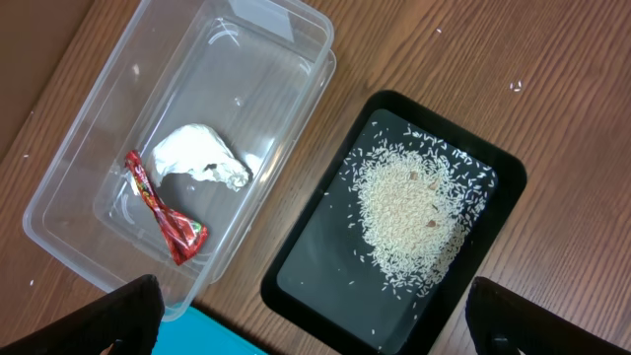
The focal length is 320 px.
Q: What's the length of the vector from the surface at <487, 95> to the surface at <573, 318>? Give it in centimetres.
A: 26.8 cm
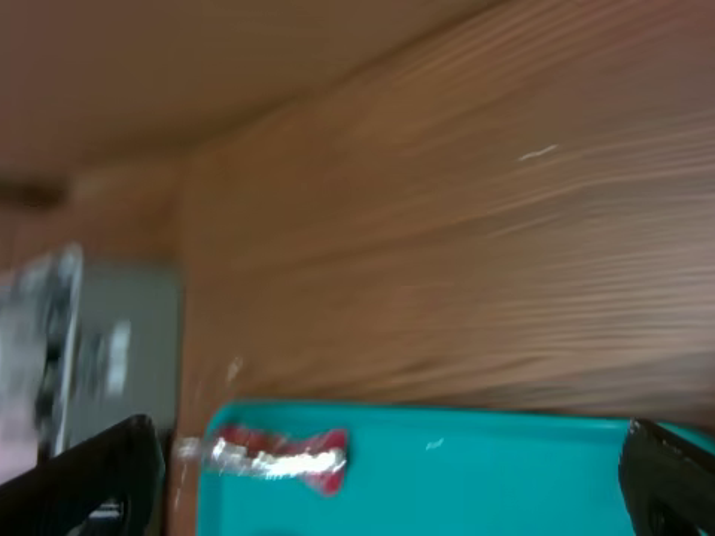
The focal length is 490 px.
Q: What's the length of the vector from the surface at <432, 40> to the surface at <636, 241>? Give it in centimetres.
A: 22.6 cm
